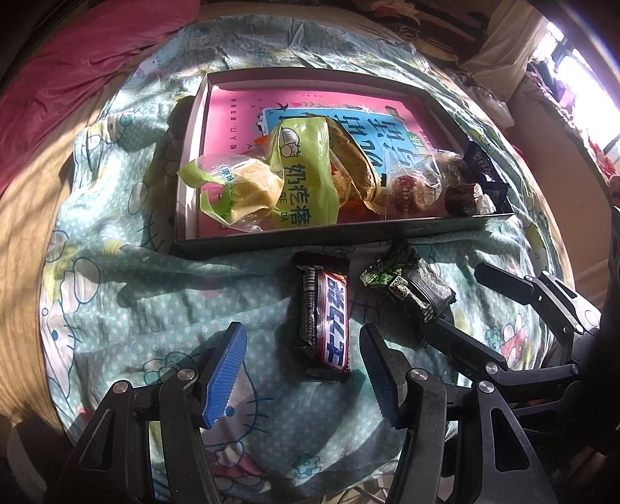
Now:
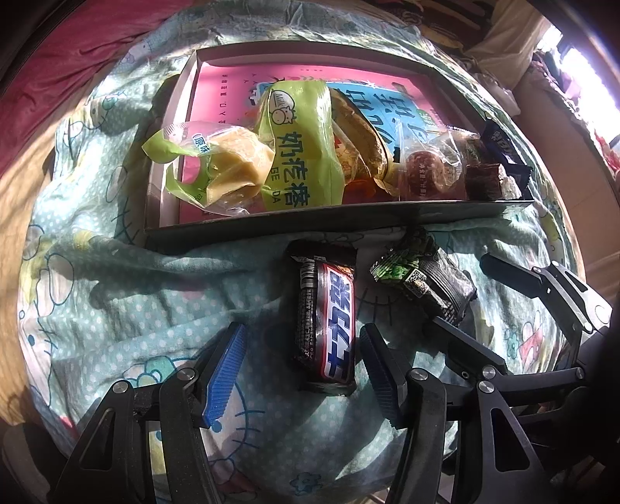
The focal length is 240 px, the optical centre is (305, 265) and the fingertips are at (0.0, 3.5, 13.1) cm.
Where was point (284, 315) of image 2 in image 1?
[290, 313]
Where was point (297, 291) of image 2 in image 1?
[300, 293]
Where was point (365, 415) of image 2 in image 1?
[358, 400]
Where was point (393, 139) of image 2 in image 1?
[383, 163]
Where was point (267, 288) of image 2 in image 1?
[275, 290]
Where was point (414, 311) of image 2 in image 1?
[399, 312]
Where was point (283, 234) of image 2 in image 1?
[289, 247]
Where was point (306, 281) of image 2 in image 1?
[308, 285]
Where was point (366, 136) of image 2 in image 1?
[358, 163]
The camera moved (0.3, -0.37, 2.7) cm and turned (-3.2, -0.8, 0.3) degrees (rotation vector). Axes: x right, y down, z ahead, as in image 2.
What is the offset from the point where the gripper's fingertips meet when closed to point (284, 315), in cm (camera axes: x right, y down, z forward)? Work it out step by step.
Same point in image 1: (290, 313)
Lens distortion: small
With the camera's turn undone = (290, 313) rotated by (3.2, 0.8, -0.3) degrees = (294, 299)
Disparity in y = 299 - 315 = -16 px
Pixels from centre = 299 - 265 = 34 px
Depth = (focal length * move down - pixels from centre * move ahead) / disparity = (240 * (-0.37) - 34 * 2.7) / (-16) = (-88.8 - 91.8) / (-16) = -180.6 / (-16) = 11.3 cm
Right of the camera = (x - centre x) * depth / focal length = (284 - 305) * 11.3 / 240 = -1.0 cm
Down from the camera = (y - centre y) * depth / focal length = (315 - 265) * 11.3 / 240 = 2.4 cm
Offset = (right, down, depth) - fingertips = (-1.0, 2.4, 11.3) - (0.0, 3.5, 13.1) = (-1.0, -1.1, -1.8) cm
Between the fingers? maybe
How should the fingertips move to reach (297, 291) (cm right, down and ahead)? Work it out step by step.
Same point in image 1: (300, 293)
Lens distortion: small
With the camera's turn undone = (300, 293) rotated by (3.2, 0.8, -0.3) degrees = (303, 280)
Disparity in y = 280 - 291 = -11 px
Pixels from centre = 280 - 265 = 15 px
Depth = (focal length * move down - pixels from centre * move ahead) / disparity = (240 * (-0.37) - 15 * 2.7) / (-11) = (-88.8 - 40.5) / (-11) = -129.3 / (-11) = 11.8 cm
Right of the camera = (x - centre x) * depth / focal length = (297 - 305) * 11.8 / 240 = -0.4 cm
Down from the camera = (y - centre y) * depth / focal length = (291 - 265) * 11.8 / 240 = 1.3 cm
Offset = (right, down, depth) - fingertips = (-0.4, 1.3, 11.8) - (0.0, 3.5, 13.1) = (-0.4, -2.2, -1.3) cm
Between the fingers? no
